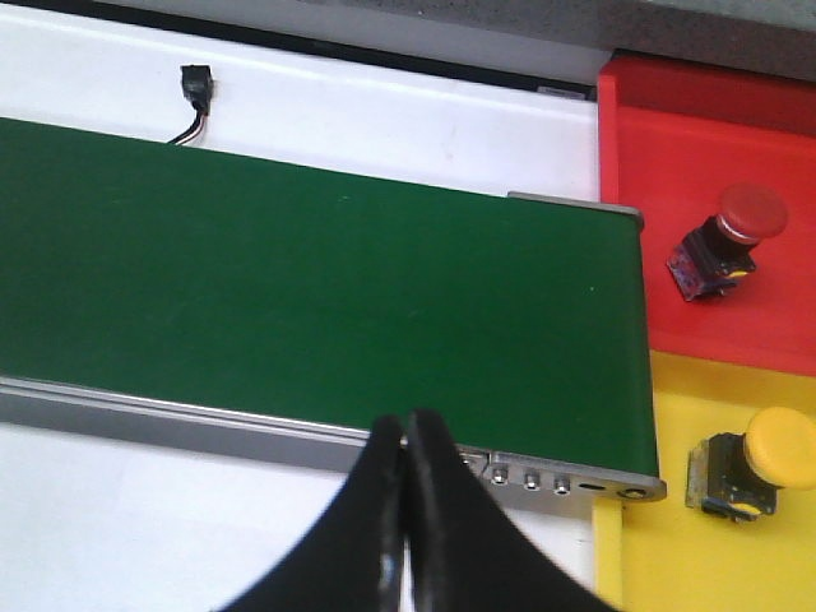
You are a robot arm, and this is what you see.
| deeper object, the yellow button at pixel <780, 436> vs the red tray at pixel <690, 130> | the red tray |
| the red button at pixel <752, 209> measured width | 36 mm |
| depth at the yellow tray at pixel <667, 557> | 328 mm |
